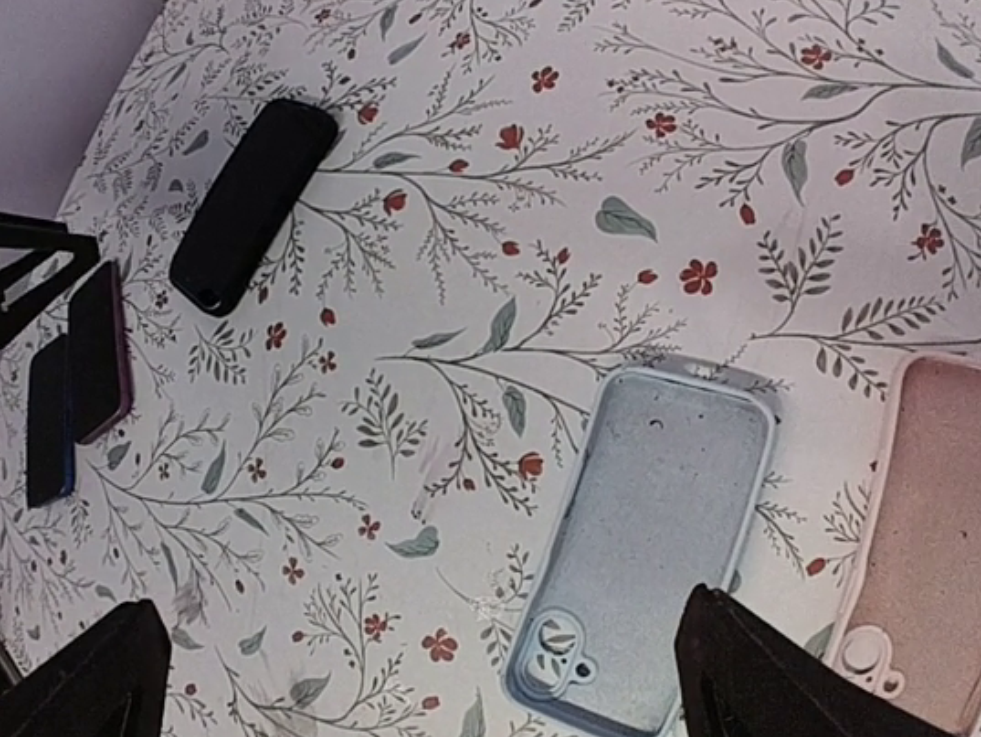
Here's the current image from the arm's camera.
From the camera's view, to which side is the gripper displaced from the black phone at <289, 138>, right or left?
Right
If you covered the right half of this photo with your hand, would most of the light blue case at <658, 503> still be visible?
No
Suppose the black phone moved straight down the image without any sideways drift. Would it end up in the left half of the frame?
Yes
